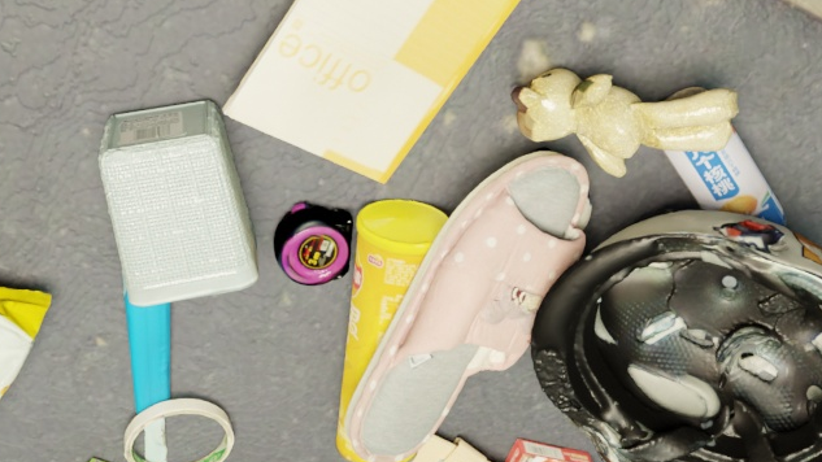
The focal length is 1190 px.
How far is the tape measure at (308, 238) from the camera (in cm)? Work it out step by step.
Endpoints: (307, 201), (307, 285)
Real size ~ 6.3 cm
Apparent size = 285 - 201 = 84 px
Depth = focal length * real size / apparent size = 1190 * 6.3 / 84 = 89.2 cm
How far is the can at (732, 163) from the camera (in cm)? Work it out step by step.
Endpoints: (694, 86), (778, 224)
Real size ~ 12.3 cm
Apparent size = sqrt((778 - 694)**2 + (224 - 86)**2) = 162 px
Depth = focal length * real size / apparent size = 1190 * 12.3 / 162 = 90.4 cm
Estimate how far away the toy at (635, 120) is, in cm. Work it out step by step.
Endpoints: (515, 103), (733, 131)
Real size ~ 15.4 cm
Apparent size = sqrt((733 - 515)**2 + (131 - 103)**2) = 220 px
Depth = focal length * real size / apparent size = 1190 * 15.4 / 220 = 83.3 cm
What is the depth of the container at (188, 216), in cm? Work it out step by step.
Endpoints: (156, 107), (195, 298)
Real size ~ 13.4 cm
Apparent size = sqrt((195 - 156)**2 + (298 - 107)**2) = 195 px
Depth = focal length * real size / apparent size = 1190 * 13.4 / 195 = 81.8 cm
